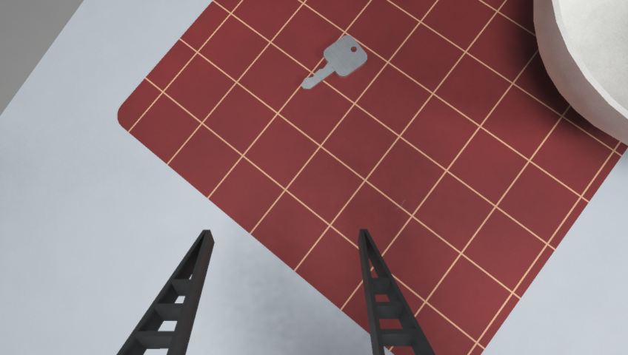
- Could you estimate how far the key at [338, 61] is from the camera? Tell me briefly.
- Estimated at 0.205 m.
- How far from the camera would you say pixel [423, 316] is? Tell me briefly.
- About 0.184 m.
- How far back from the lens is pixel [309, 254]? Answer in a sentence.
- It's about 0.192 m away.
- distance the key at [338, 61] and pixel [423, 316]
Tell me briefly.
- About 0.166 m, straight-line.
- what is distance of pixel [346, 29] to the camera
Tell me briefly.
- Maybe 0.211 m.
- Depth to pixel [598, 316], please. Answer in a sentence.
- I'd estimate 0.179 m.
- From the camera, how far is pixel [481, 136]? Answer in a sentence.
- The depth is 0.196 m.
